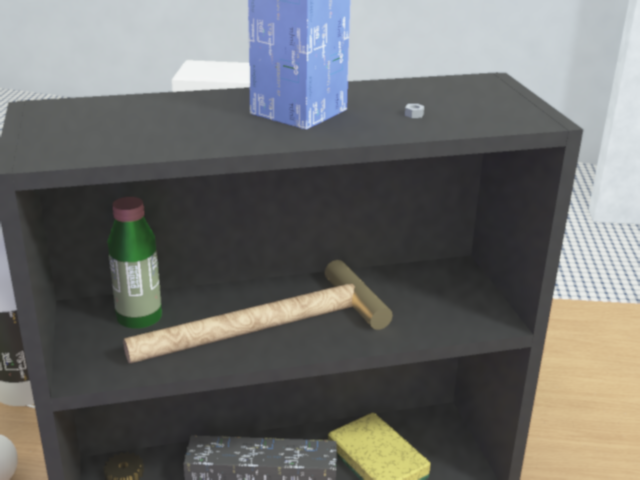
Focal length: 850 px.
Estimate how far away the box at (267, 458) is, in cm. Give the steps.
True size ≈ 17.8 cm
Edges: (185, 458), (335, 458)
Size in pixels = 335 − 185 = 150 px
Distance from the camera = focal length × true size / size in pixels = 850 × 17.8 / 150 = 100.9 cm
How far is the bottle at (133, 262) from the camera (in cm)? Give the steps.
True size ≈ 14.2 cm
Edges: (127, 197), (139, 327)
Size in pixels = √((139 − 127)² + (327 − 197)²) = 131 px
Distance from the camera = focal length × true size / size in pixels = 850 × 14.2 / 131 = 92.1 cm
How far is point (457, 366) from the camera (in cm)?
113.6
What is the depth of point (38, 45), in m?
4.376
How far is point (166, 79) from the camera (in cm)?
425.3
